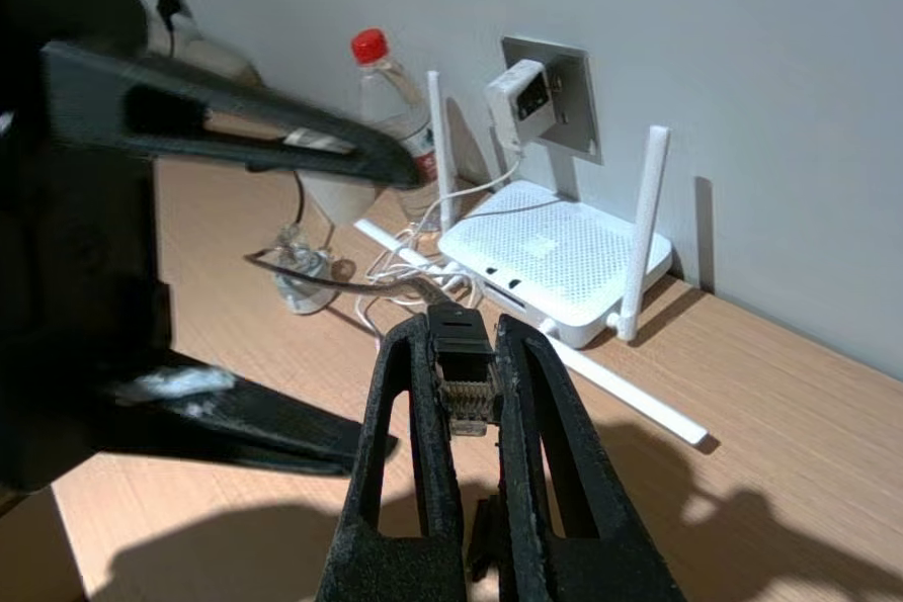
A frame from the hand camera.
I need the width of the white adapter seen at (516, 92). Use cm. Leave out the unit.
5.1

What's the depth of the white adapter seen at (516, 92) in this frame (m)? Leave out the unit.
0.524

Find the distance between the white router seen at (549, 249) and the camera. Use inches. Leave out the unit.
23.1

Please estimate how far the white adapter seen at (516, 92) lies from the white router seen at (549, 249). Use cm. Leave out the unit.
13.6

